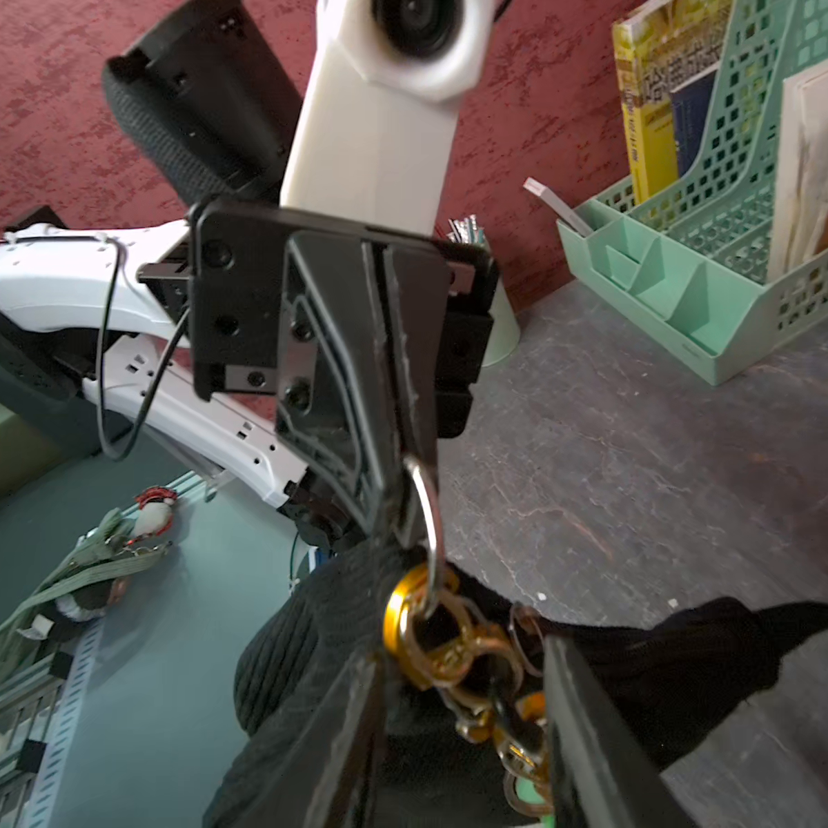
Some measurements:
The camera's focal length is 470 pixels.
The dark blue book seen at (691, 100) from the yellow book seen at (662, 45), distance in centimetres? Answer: 7.4 cm
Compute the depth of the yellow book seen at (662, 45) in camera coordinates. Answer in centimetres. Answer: 56.4 cm
